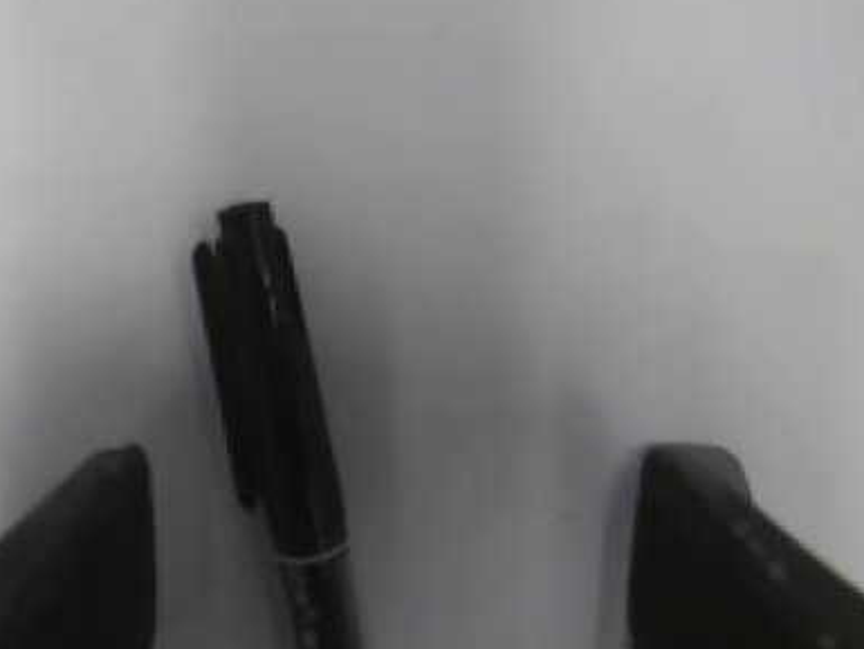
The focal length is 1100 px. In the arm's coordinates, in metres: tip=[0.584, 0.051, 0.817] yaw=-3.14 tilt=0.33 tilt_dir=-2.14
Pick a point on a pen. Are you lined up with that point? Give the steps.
Pen: at (270, 398)
Spot straight below the gripper: (339, 457)
Gap right in the picture: about -0.010 m
Gap up in the picture: about 0.010 m
Picture right, in the arm's axes = (cos(yaw), sin(yaw)) = (cos(-3.14), sin(-3.14)) = (-1.000, -0.002)
Picture up, in the arm's axes = (-sin(yaw), cos(yaw)) = (0.002, -1.000)
Move = gap right * picture right + gap up * picture up = -0.010 * (-1.000, -0.002) + 0.010 * (0.002, -1.000) = (0.010, -0.010) m
Target = tip + move = (0.584, 0.051) + (0.010, -0.010) = (0.594, 0.041) m
Length of the move = sqrt(0.010^2 + (-0.010)^2) = 0.014 m
Lined up (within 0.02 m)? 0.014 < 0.02, so yes
